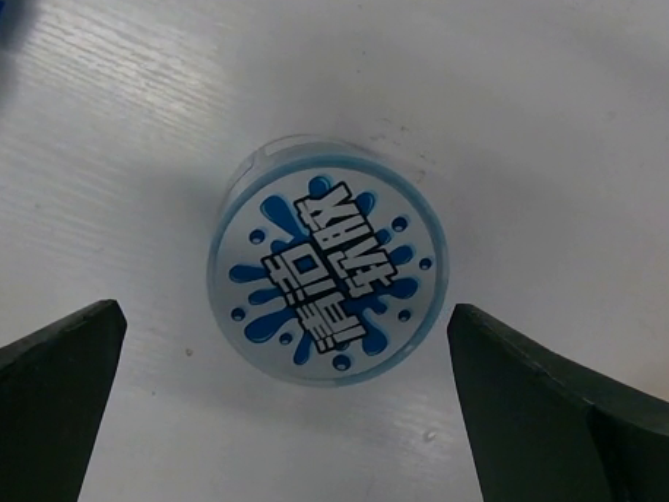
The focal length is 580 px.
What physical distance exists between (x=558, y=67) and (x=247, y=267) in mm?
144

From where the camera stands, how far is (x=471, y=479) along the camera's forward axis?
10.15 inches

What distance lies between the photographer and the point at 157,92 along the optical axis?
0.643ft

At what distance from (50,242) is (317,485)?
0.487 ft

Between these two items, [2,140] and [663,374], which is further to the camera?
[663,374]

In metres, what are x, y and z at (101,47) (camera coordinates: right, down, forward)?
(-0.079, -0.069, 0.189)

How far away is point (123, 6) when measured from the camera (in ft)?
0.614

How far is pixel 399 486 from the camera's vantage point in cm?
25.3

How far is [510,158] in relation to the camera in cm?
22.1

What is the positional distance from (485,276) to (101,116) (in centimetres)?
15.7

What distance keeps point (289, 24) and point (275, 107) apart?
2.9cm

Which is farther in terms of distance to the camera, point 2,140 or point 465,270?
point 465,270

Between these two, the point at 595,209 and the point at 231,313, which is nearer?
the point at 231,313

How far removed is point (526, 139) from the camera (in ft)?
0.721

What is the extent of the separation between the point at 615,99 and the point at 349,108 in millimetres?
102

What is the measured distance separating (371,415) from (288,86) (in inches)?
5.39

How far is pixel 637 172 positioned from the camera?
23.0 cm

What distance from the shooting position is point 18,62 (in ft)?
0.613

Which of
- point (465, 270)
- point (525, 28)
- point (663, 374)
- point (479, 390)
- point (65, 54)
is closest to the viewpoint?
point (479, 390)

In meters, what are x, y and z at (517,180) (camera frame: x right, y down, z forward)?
(0.070, -0.027, 0.224)

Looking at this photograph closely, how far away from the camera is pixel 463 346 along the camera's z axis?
139 millimetres

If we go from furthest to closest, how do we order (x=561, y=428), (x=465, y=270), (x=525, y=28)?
1. (x=465, y=270)
2. (x=525, y=28)
3. (x=561, y=428)

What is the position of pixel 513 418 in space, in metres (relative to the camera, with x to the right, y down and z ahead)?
(0.033, 0.030, 0.106)
